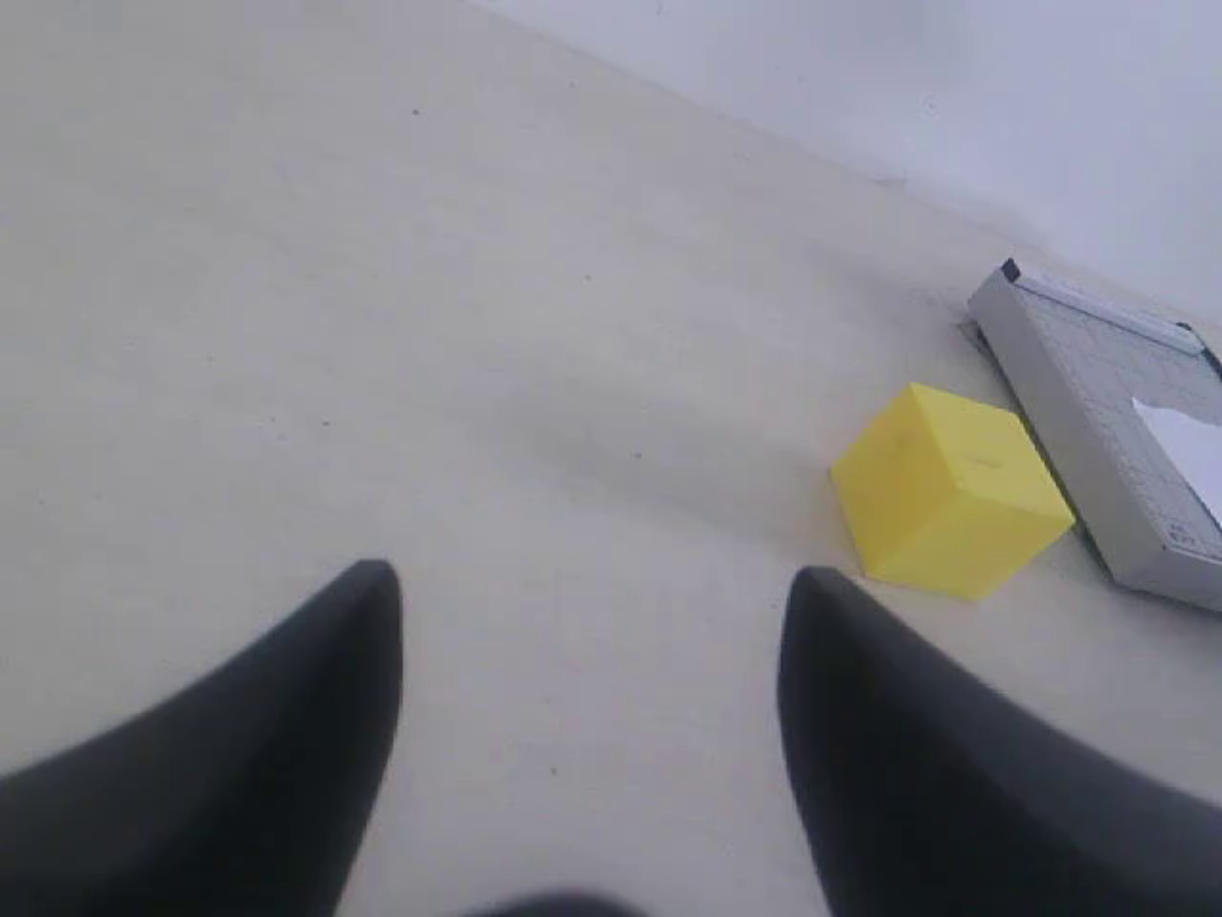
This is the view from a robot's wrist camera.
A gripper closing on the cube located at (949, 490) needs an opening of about 0.091 m.
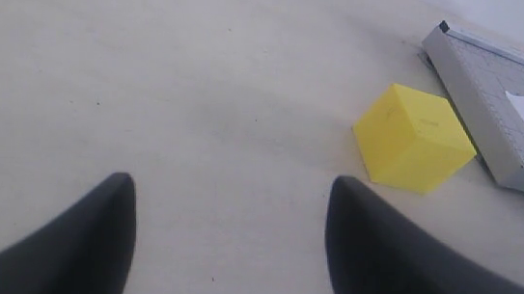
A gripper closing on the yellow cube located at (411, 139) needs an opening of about 0.085 m.
